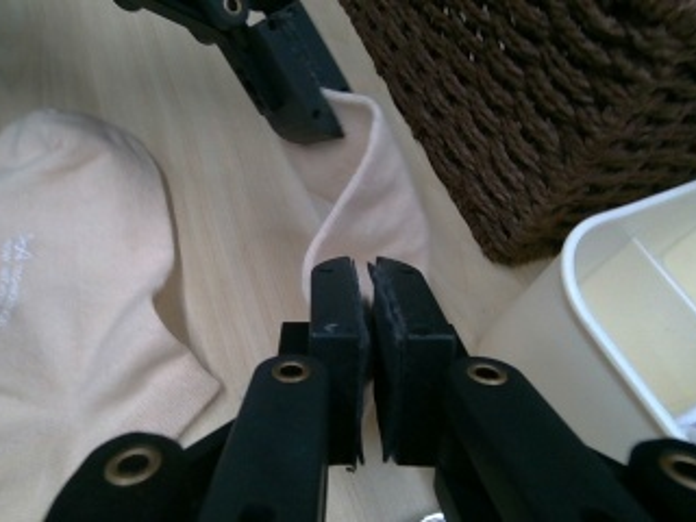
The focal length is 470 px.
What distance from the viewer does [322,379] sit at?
66 millimetres

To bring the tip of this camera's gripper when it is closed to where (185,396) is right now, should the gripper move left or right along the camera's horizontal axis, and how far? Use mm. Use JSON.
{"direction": "left", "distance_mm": 60}

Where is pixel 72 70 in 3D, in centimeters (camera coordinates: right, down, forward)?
(-14.4, -10.0, 23.7)

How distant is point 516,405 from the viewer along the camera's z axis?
0.208 feet

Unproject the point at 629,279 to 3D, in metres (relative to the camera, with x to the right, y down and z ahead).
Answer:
(0.107, 0.007, 0.187)

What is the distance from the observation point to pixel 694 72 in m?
0.14

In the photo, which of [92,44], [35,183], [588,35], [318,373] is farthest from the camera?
[92,44]

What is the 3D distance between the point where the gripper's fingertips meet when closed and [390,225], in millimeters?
46

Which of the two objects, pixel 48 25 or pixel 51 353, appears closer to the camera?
pixel 51 353

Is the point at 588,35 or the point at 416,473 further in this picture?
the point at 416,473

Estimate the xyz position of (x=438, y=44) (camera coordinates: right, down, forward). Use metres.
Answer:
(0.042, -0.102, 0.226)

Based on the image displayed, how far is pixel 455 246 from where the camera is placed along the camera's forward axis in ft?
0.74

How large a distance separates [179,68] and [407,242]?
0.586 ft

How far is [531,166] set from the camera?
18.5cm

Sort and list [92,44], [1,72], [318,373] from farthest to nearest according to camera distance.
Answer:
[92,44] > [1,72] > [318,373]

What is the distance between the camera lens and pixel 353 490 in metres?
0.16

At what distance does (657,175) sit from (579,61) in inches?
2.78

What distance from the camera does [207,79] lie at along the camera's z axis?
0.25 m

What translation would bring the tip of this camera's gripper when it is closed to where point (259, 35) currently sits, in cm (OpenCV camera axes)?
(-2.6, -7.0, 1.8)

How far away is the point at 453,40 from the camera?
0.701 feet

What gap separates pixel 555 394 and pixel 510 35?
127 mm

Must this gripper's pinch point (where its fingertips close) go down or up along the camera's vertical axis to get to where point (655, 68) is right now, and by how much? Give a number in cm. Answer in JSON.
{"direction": "up", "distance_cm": 5.9}

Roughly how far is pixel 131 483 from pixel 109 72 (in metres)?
0.25

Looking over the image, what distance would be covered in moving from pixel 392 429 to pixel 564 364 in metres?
0.08

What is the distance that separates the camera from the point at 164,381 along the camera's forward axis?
16.8 centimetres

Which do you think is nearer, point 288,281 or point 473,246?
point 288,281

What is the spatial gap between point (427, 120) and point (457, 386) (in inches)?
7.61
